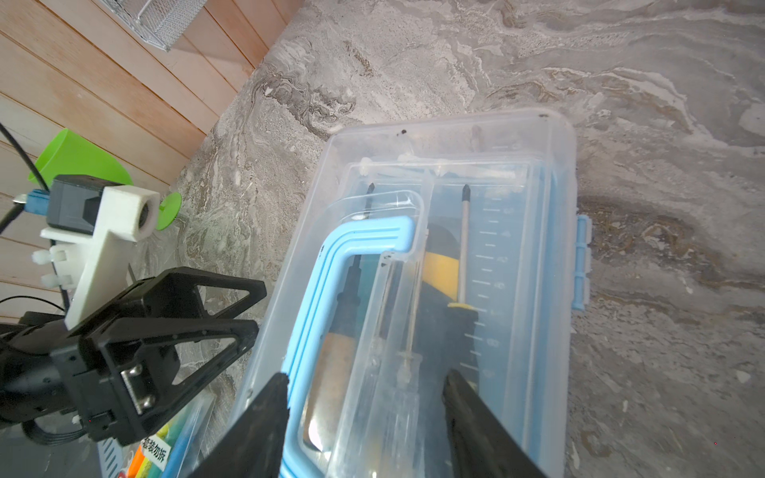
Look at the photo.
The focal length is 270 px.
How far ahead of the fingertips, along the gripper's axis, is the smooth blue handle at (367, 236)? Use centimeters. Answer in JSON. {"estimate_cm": 6.8}
